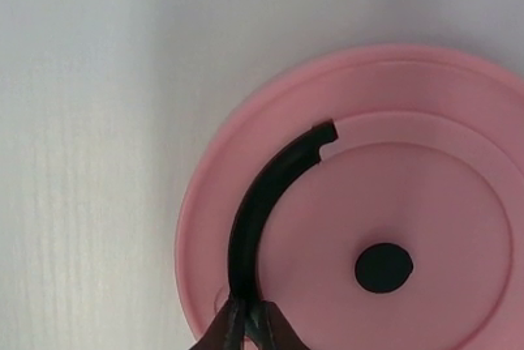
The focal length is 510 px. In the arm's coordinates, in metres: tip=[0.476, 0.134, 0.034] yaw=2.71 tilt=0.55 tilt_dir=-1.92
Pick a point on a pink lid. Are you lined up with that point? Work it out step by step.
Pink lid: pixel (454, 166)
Spot straight below the gripper: (251, 297)
Gap right in the picture ≈ 0.060 m
Gap up in the picture ≈ 0.040 m
Picture right, in the arm's axes = (cos(yaw), sin(yaw)) = (cos(2.71), sin(2.71)) = (-0.908, 0.418)
Picture up, in the arm's axes = (-sin(yaw), cos(yaw)) = (-0.418, -0.908)
Move = gap right · picture right + gap up · picture up = 0.060 · (-0.908, 0.418) + 0.040 · (-0.418, -0.908) = (-0.071, -0.011) m
Target = tip + move = (0.476, 0.134) + (-0.071, -0.011) = (0.405, 0.123) m
Distance to move = √((-0.071)² + (-0.011)²) = 0.072 m
Lined up (within 0.02 m)? 0.072 ≥ 0.02, so no
